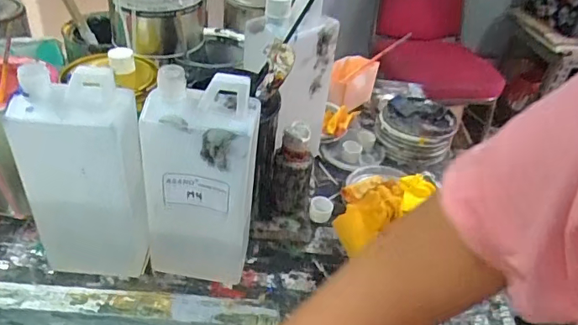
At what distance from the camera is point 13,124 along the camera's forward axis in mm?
370

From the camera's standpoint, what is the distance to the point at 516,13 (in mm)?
1972

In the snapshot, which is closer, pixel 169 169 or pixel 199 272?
pixel 169 169

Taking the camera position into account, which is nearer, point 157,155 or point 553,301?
point 553,301

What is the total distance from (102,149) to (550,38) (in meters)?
2.04

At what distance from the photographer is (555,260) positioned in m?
0.31

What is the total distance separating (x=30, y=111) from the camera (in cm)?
37.0

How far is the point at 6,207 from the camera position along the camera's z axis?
50.6cm

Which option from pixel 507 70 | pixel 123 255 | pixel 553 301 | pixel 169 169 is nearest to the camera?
pixel 553 301

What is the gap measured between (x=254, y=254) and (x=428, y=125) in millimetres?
330

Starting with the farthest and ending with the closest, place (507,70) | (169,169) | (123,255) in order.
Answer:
(507,70) → (123,255) → (169,169)

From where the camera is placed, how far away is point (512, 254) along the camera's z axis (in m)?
0.34

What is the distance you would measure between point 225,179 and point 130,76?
179mm

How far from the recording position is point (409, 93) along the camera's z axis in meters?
0.90

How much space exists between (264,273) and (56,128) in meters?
0.26

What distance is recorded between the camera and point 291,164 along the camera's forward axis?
52.7 centimetres

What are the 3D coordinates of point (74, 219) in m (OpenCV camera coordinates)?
(-0.201, 0.053, 0.441)

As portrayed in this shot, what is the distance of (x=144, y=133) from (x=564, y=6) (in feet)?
6.52

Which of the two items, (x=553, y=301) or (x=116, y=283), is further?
(x=116, y=283)

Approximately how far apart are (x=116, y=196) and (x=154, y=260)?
91 millimetres

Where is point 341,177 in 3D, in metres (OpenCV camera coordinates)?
(0.068, 0.020, 0.664)

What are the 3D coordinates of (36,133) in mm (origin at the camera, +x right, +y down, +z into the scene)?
(-202, -23, 374)

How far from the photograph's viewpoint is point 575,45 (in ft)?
6.53
